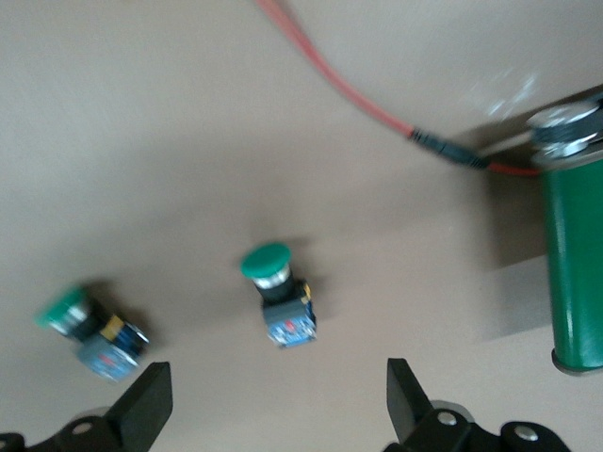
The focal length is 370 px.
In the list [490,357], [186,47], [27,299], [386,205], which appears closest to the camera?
[186,47]

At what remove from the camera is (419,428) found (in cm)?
10.0

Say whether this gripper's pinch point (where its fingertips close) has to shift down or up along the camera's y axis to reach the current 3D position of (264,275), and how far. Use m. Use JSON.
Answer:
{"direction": "up", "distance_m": 0.031}

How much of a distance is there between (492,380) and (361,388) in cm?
12.4

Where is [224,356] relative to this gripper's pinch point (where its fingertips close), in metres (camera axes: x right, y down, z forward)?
(-0.060, 0.050, 0.159)

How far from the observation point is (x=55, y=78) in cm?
23.3

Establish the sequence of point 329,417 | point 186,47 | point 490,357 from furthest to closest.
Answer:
point 329,417 → point 490,357 → point 186,47

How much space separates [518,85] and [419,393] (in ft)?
0.714

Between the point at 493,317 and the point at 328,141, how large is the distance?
0.685 feet

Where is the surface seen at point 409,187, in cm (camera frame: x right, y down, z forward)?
(7.6, -3.1, 26.6)

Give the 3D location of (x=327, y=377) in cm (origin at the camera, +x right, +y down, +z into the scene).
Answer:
(2.1, 13.5, 33.5)

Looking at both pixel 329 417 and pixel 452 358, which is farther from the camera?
pixel 329 417

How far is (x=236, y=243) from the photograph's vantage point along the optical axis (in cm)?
28.1

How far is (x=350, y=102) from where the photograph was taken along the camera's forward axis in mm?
242

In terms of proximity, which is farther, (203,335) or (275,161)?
(203,335)

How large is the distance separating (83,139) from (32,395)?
0.832ft

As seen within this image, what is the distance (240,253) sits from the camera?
285 mm

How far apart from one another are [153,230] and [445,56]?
0.237m

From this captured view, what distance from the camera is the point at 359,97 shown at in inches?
9.47

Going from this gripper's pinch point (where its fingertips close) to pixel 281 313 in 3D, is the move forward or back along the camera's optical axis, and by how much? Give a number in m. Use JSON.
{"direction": "forward", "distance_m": 0.107}

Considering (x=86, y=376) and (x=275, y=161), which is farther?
(x=86, y=376)

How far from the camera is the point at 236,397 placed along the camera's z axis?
34.3 centimetres

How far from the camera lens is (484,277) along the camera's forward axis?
0.296 m

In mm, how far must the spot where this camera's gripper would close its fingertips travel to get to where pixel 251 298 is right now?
141

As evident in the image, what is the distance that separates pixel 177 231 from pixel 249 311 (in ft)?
0.291

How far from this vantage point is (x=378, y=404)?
349mm

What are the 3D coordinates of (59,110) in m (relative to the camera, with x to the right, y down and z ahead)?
(-0.162, -0.079, 0.240)
